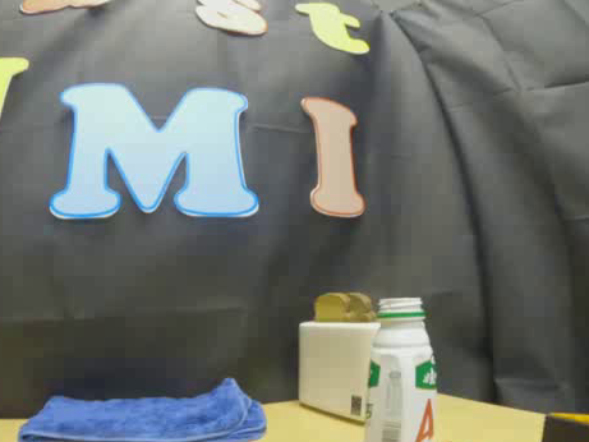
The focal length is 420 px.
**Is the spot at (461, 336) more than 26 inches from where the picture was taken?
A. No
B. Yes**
B

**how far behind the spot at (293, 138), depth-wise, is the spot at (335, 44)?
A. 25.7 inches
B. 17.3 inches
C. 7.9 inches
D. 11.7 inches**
C

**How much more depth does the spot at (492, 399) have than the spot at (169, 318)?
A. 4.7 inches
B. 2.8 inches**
A

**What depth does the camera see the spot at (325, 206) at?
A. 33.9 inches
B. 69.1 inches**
A

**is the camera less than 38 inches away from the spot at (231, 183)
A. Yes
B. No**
A

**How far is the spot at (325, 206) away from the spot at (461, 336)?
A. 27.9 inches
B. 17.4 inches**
B

